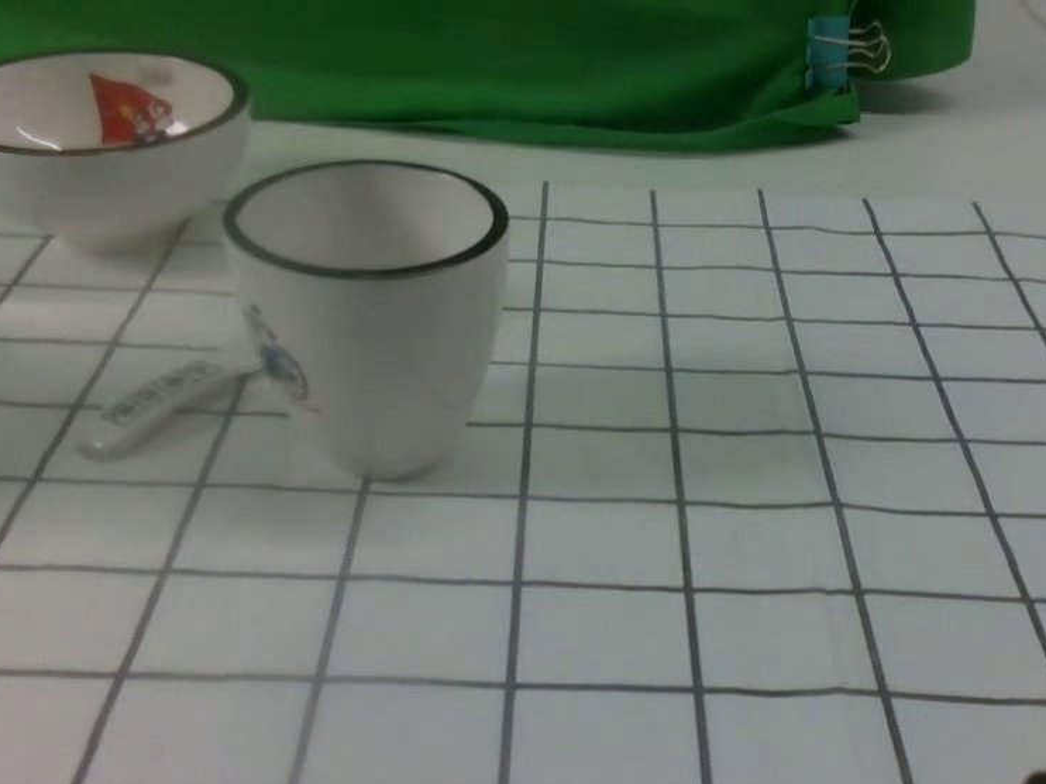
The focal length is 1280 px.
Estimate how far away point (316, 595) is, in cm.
35.3
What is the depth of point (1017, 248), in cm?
56.5
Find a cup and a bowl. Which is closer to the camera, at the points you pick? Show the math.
Cup: pixel (370, 241), depth ≈ 39.7 cm
Bowl: pixel (119, 114), depth ≈ 52.4 cm
Comparison: 39.7 < 52.4
Closer: cup
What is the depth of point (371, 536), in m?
0.375
